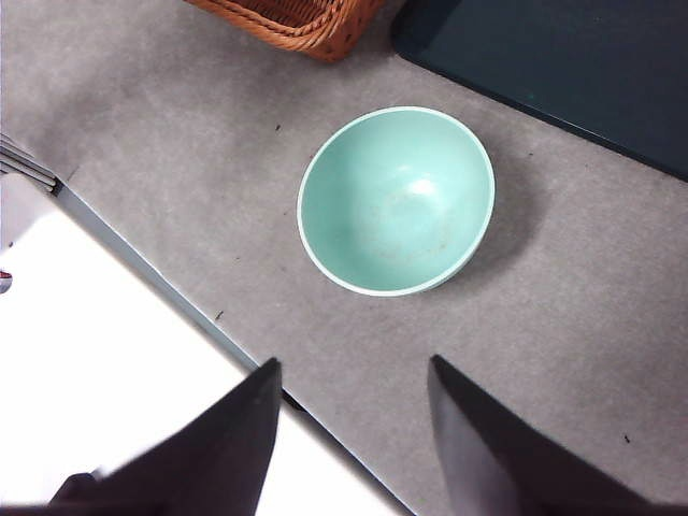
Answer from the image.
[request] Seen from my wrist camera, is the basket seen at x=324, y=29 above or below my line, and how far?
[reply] Looks like 9.7 centimeters up.
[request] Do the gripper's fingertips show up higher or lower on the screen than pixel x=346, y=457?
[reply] The gripper's fingertips are higher in the photo.
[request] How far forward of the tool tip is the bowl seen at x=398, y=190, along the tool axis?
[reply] Roughly 23.3 centimeters.
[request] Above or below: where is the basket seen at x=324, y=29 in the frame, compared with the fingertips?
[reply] The basket seen at x=324, y=29 appears above the fingertips in the frame.
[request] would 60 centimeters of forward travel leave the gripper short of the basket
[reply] Nope.
